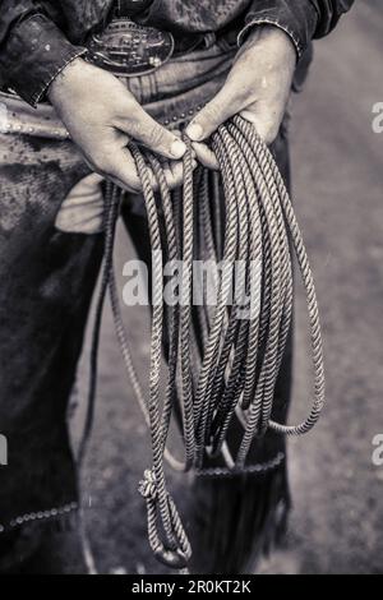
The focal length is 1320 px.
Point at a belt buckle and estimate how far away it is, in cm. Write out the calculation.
Position in the image: (130, 49)
Edges: (87, 46), (174, 47)
Size in the image = sqrt((174 - 87)^2 + (47 - 46)^2) = 87 px
Actual size ≈ 10.0 cm
Depth = focal length * actual size / size in the image = 1320 * 10.0 / 87 = 151.7 cm
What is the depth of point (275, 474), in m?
1.88
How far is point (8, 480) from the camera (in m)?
1.80
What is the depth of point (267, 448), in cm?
181.9
